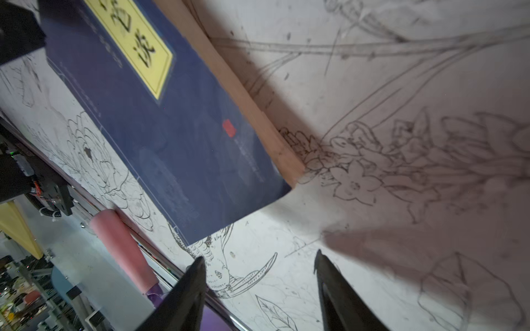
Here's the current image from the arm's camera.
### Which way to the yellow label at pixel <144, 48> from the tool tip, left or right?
Left

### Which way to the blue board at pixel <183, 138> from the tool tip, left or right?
Left

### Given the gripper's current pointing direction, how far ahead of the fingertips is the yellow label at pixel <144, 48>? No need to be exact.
Approximately 5 cm

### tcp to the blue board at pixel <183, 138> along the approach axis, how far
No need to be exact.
Approximately 4 cm

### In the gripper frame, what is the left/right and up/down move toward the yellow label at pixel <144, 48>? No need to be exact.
6 cm left, then 9 cm up

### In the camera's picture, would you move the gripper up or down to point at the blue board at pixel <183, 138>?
Up

